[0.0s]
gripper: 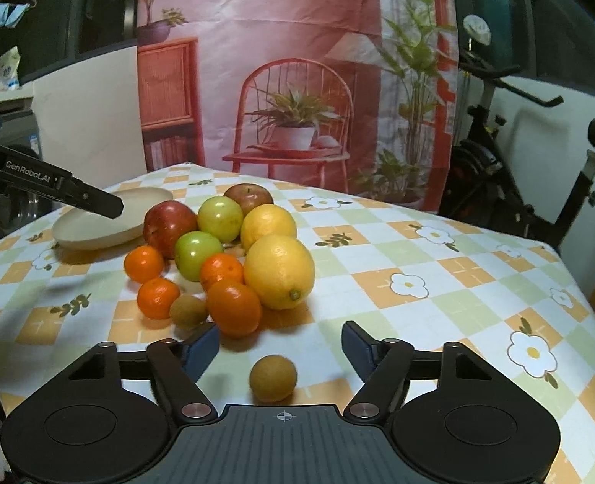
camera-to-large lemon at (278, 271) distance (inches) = 8.0
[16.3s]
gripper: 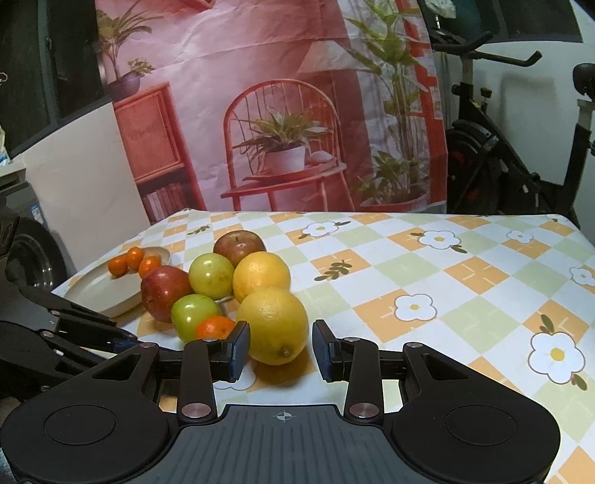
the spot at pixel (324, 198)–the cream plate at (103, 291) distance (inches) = 33.8
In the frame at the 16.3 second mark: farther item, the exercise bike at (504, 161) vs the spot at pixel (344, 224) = exercise bike at (504, 161)
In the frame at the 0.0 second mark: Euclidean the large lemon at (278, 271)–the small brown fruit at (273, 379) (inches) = 3.2
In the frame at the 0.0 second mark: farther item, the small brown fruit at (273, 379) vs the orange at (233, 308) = orange
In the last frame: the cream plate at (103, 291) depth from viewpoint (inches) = 15.0
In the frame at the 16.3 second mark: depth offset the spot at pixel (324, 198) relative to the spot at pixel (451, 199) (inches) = -6.8
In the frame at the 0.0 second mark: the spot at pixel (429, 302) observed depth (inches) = 9.5
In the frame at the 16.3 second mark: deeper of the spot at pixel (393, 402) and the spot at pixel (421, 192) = spot at pixel (421, 192)
